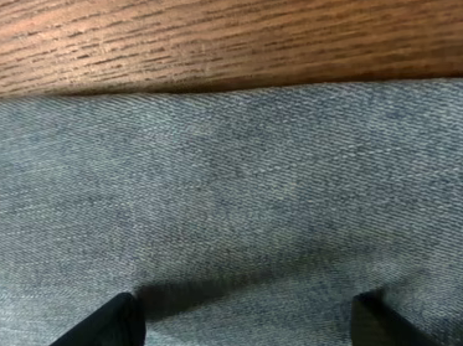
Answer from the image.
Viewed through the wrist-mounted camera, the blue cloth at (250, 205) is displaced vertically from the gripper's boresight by 25mm up.
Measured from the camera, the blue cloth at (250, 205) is 93mm away.
